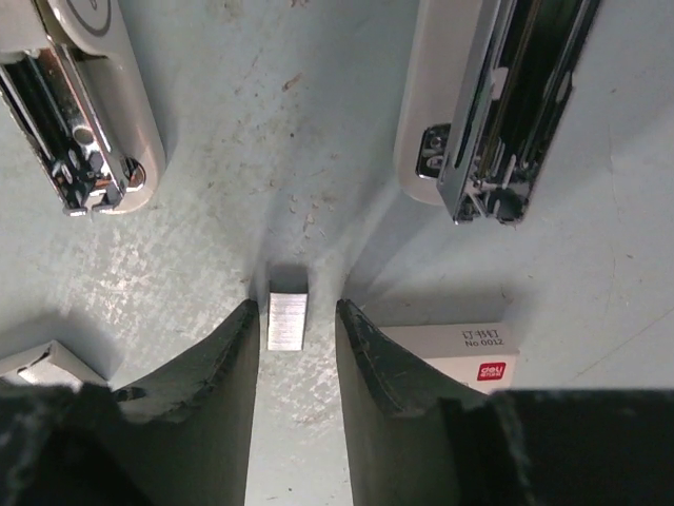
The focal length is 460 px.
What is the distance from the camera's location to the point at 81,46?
0.260 feet

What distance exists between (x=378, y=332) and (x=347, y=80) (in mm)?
60

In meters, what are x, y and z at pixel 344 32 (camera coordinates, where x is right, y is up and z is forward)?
(0.002, 0.048, 0.099)

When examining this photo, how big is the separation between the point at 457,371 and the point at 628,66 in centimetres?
9.5

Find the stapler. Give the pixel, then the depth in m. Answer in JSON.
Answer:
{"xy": [479, 104], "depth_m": 0.085}

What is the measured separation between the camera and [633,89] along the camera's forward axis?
11.3 centimetres

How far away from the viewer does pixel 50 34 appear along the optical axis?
3.01 inches

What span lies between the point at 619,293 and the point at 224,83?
0.141 meters

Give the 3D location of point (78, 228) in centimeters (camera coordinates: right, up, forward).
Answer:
(-7.4, 0.7, 12.4)

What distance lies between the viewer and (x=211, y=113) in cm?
10.7

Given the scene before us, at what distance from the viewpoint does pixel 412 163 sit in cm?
11.1

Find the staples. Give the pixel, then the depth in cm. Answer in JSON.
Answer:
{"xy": [5, 361], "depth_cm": 15.3}

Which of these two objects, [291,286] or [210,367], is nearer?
[210,367]

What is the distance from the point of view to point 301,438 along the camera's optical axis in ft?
0.661

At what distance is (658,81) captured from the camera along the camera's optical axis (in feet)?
0.370

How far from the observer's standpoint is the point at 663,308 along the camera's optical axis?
6.46 inches

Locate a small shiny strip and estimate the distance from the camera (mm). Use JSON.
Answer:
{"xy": [288, 322], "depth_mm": 151}

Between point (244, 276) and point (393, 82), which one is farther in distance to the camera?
point (244, 276)

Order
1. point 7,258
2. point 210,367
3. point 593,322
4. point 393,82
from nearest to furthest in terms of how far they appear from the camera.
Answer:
point 210,367 < point 393,82 < point 7,258 < point 593,322

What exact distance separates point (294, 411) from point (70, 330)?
3.66 inches
